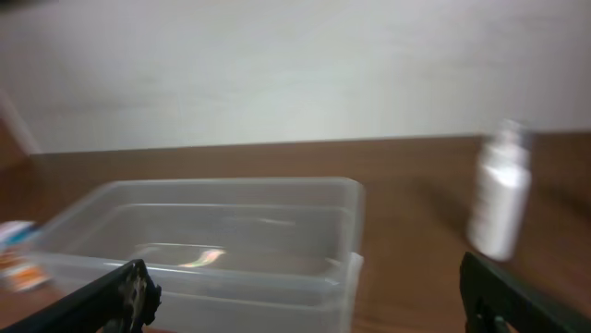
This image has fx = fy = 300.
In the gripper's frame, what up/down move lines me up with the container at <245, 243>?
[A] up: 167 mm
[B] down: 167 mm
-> B
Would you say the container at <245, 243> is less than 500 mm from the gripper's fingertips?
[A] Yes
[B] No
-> A
